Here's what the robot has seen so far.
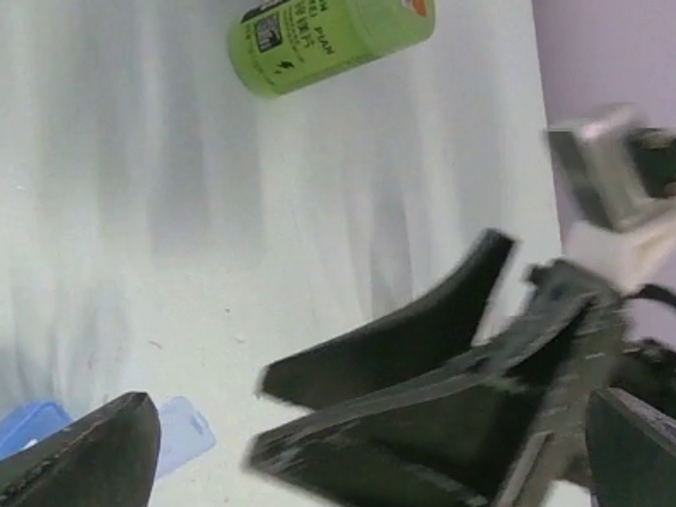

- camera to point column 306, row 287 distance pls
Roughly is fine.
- 44 centimeters
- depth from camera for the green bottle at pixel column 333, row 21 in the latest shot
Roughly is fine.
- 38 centimeters
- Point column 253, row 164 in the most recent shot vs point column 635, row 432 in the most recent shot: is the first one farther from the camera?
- Yes
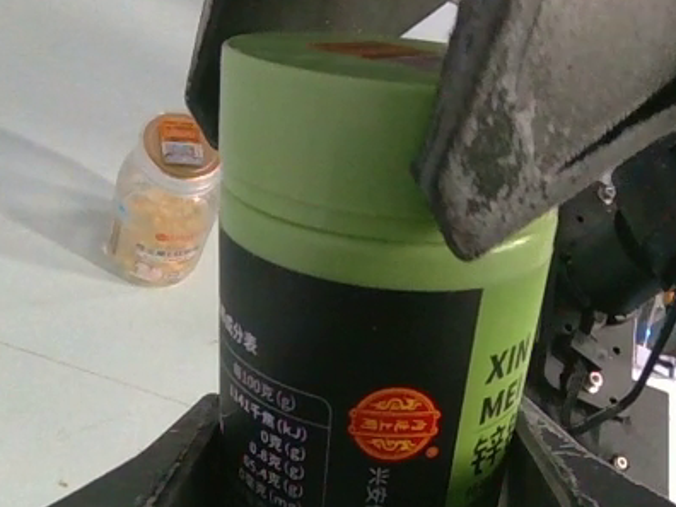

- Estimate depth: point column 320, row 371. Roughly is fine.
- 10 centimeters
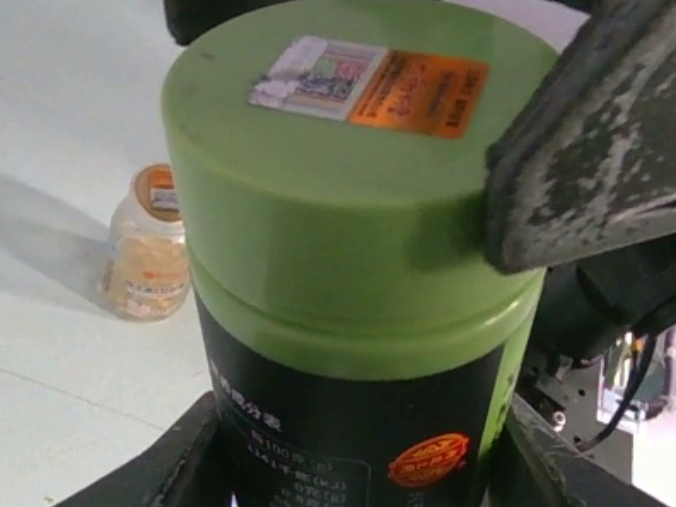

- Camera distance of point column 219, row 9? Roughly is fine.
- 13 centimeters
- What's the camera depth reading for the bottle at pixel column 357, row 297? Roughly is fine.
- 8 centimeters
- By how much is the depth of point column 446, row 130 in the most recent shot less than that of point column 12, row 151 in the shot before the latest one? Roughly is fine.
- 34 centimeters
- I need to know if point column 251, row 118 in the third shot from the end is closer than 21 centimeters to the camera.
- No
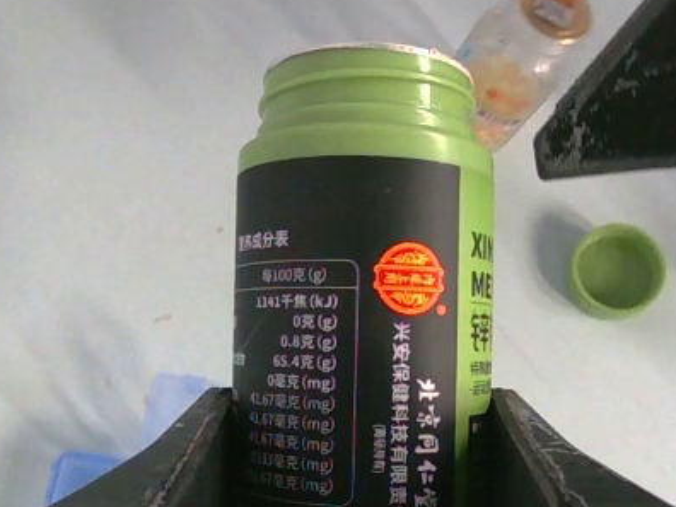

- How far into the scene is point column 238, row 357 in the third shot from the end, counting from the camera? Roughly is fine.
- 11 centimeters
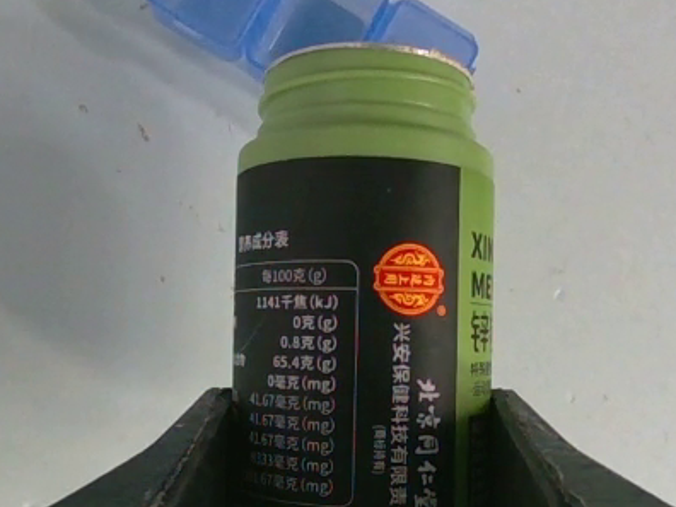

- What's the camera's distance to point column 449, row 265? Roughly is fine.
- 12 centimeters
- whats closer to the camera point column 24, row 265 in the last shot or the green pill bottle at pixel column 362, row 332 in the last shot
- The green pill bottle at pixel column 362, row 332 in the last shot
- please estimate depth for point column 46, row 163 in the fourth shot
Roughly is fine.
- 34 centimeters
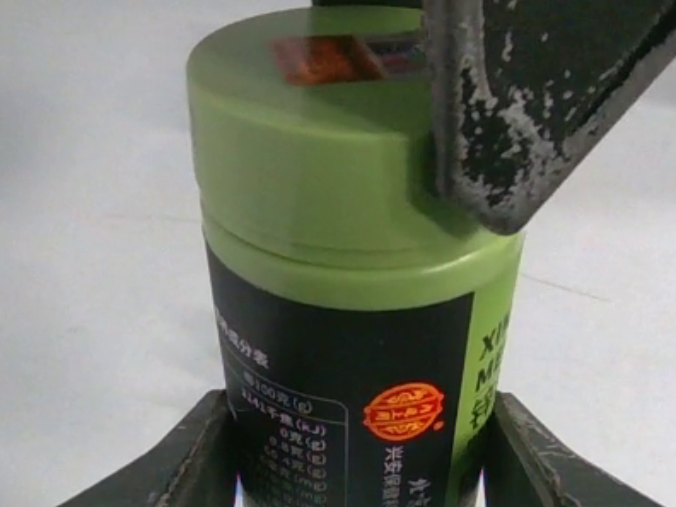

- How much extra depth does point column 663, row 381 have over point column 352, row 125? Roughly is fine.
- 23 centimeters
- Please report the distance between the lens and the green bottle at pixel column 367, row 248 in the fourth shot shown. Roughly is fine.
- 12 centimeters
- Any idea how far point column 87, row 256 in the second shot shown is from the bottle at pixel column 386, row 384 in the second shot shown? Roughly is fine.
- 34 centimeters
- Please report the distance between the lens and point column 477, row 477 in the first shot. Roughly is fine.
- 23 centimeters
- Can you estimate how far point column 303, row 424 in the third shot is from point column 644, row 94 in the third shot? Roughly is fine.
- 6 centimeters
